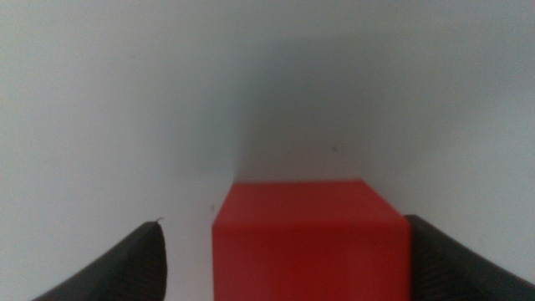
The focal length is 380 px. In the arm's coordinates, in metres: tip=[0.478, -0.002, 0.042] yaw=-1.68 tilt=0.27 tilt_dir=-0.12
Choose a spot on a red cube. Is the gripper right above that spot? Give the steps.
Red cube: at (308, 242)
Where the gripper would land: (283, 243)
Error right in the picture ~ 0.006 m
Error up in the picture ~ 0.006 m
Picture right, in the arm's axes = (cos(yaw), sin(yaw)) = (cos(-1.68), sin(-1.68)) = (-0.109, -0.994)
Picture up, in the arm's axes = (-sin(yaw), cos(yaw)) = (0.994, -0.109)
Move = error right * picture right + error up * picture up = 0.006 * (-0.109, -0.994) + 0.006 * (0.994, -0.109) = (0.005, -0.007) m
New position = tip + move = (0.478, -0.002) + (0.005, -0.007) = (0.483, -0.009) m
Distance to move = sqrt(0.005**2 + (-0.007)**2) = 0.009 m
Lined up (within 0.02 m)? 0.009 < 0.02, so yes
